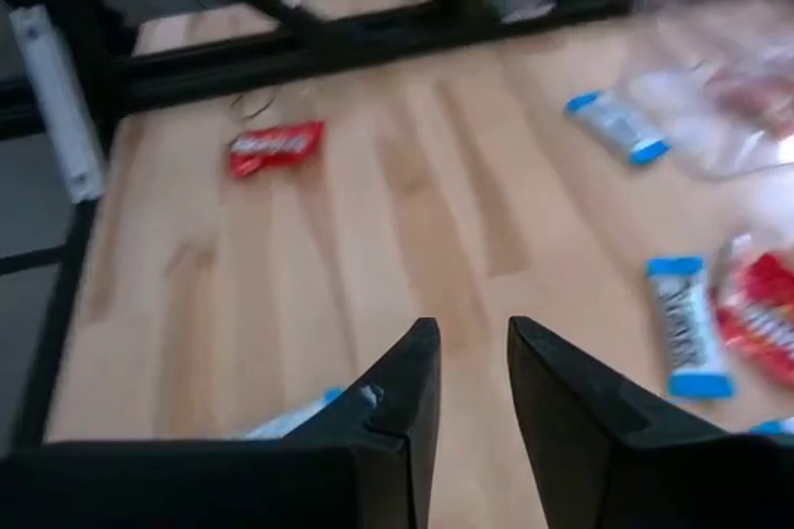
the red packet at (281, 146) major axis length (millimetres):
78
